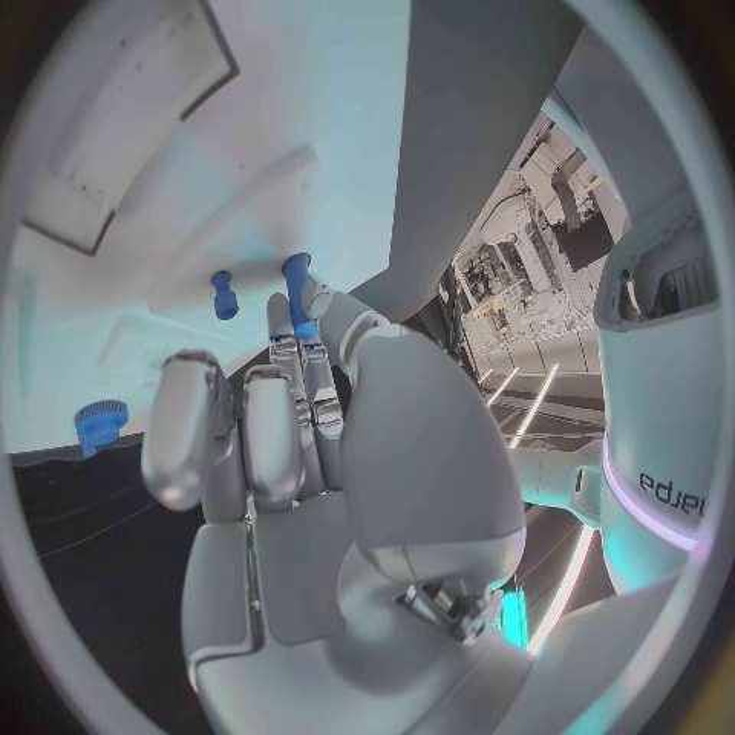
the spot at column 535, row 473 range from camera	30.0 centimeters
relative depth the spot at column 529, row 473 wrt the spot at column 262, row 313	14.6 centimeters
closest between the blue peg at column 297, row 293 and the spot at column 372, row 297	the blue peg at column 297, row 293
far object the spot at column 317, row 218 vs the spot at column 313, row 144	the spot at column 317, row 218
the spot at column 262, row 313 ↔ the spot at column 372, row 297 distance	17.6 centimeters
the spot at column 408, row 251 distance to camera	22.8 centimeters
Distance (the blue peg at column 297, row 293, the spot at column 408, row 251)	16.0 centimeters
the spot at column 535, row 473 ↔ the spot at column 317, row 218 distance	48.2 centimeters
